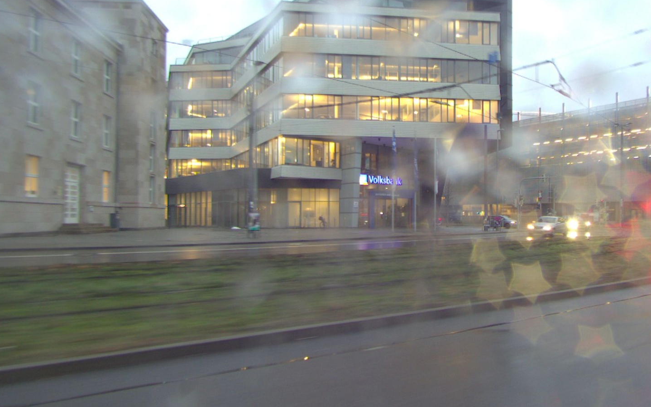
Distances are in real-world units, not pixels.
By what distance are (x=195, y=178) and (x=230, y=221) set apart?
27.8ft

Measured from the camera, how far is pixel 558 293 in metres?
7.64

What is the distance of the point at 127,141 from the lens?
31.8 meters

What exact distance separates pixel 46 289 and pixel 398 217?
40.7 metres

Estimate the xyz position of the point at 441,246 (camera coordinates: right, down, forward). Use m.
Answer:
(4.85, 1.72, 18.40)

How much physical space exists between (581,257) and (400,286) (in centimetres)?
763

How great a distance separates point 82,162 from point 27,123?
5239 mm

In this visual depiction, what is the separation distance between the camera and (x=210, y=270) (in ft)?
33.4

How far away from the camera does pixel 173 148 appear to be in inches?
2330

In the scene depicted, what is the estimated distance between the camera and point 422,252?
15027 millimetres

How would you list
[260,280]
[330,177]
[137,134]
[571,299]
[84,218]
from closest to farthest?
[571,299] < [260,280] < [84,218] < [137,134] < [330,177]

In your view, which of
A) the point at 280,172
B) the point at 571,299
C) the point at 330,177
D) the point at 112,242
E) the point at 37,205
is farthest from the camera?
the point at 330,177

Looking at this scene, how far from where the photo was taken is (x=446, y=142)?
46375 millimetres

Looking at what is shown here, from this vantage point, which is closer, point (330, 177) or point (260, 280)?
point (260, 280)

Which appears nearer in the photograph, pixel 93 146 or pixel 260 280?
pixel 260 280

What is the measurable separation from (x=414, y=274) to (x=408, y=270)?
43 centimetres

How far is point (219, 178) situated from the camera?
46453mm

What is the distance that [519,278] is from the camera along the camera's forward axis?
882 cm

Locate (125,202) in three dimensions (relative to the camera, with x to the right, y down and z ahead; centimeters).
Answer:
(-1374, -7, 3169)

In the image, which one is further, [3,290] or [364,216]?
[364,216]

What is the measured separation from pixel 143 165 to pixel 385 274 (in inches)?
1083

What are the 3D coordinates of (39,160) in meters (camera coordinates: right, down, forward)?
(-14.59, -2.12, 23.83)

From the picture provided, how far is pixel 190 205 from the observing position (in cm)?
4299
